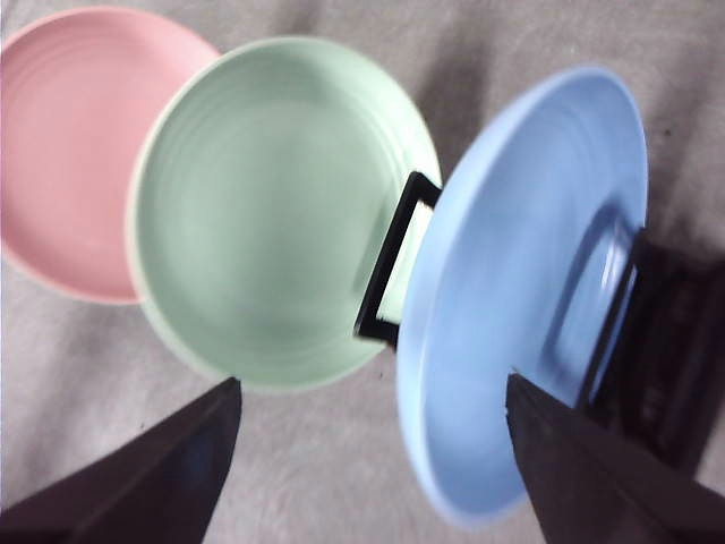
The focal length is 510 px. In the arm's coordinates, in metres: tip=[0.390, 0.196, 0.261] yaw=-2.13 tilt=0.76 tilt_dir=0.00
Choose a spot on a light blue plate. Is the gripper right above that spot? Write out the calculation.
Light blue plate: at (537, 220)
Spot straight below the gripper: (434, 396)
Offset right in the image ≈ 0.026 m
Offset up in the image ≈ 0.078 m
Image right, in the arm's axes = (cos(yaw), sin(yaw)) = (cos(-2.13), sin(-2.13)) = (-0.531, -0.848)
Image up, in the arm's axes = (-sin(yaw), cos(yaw)) = (0.848, -0.531)
Move = offset right × image right + offset up × image up = 0.026 × (-0.531, -0.848) + 0.078 × (0.848, -0.531) = (0.052, -0.063) m
Target = tip + move = (0.390, 0.196) + (0.052, -0.063) = (0.442, 0.133) m
Length of the move = √(0.052² + (-0.063)²) = 0.082 m
Lined up (within 0.02 m)? 0.082 ≥ 0.02, so no
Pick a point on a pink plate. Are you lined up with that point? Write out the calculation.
Pink plate: at (92, 74)
Spot straight below the gripper: (434, 396)
Offset right in the image ≈ -0.255 m
Offset up in the image ≈ 0.215 m
Image right, in the arm's axes = (cos(yaw), sin(yaw)) = (cos(-2.13), sin(-2.13)) = (-0.531, -0.848)
Image up, in the arm's axes = (-sin(yaw), cos(yaw)) = (0.848, -0.531)
Move = offset right × image right + offset up × image up = -0.255 × (-0.531, -0.848) + 0.215 × (0.848, -0.531) = (0.318, 0.102) m
Target = tip + move = (0.390, 0.196) + (0.318, 0.102) = (0.708, 0.298) m
Length of the move = √(0.318² + 0.102²) = 0.334 m
Lined up (within 0.02 m)? 0.334 ≥ 0.02, so no
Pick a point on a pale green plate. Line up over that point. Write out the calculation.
Pale green plate: at (275, 163)
Spot straight below the gripper: (434, 396)
Offset right in the image ≈ -0.119 m
Offset up in the image ≈ 0.134 m
Image right, in the arm's axes = (cos(yaw), sin(yaw)) = (cos(-2.13), sin(-2.13)) = (-0.531, -0.848)
Image up, in the arm's axes = (-sin(yaw), cos(yaw)) = (0.848, -0.531)
Move = offset right × image right + offset up × image up = -0.119 × (-0.531, -0.848) + 0.134 × (0.848, -0.531) = (0.177, 0.030) m
Target = tip + move = (0.390, 0.196) + (0.177, 0.030) = (0.567, 0.226) m
Length of the move = √(0.177² + 0.030²) = 0.180 m
Lined up already (within 0.02 m)? 0.180 ≥ 0.02, so no
